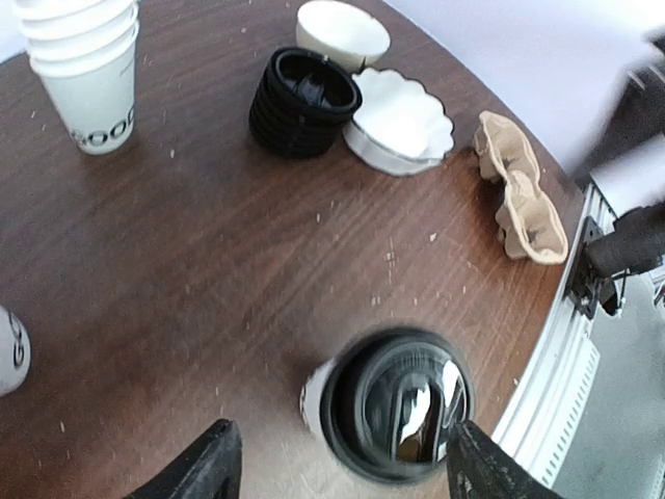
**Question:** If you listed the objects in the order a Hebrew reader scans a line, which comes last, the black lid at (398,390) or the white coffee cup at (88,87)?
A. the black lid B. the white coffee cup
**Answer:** B

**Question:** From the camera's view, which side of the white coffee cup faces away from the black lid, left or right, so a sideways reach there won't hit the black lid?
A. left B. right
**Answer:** A

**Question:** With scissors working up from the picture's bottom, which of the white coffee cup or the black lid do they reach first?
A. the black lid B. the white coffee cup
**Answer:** A

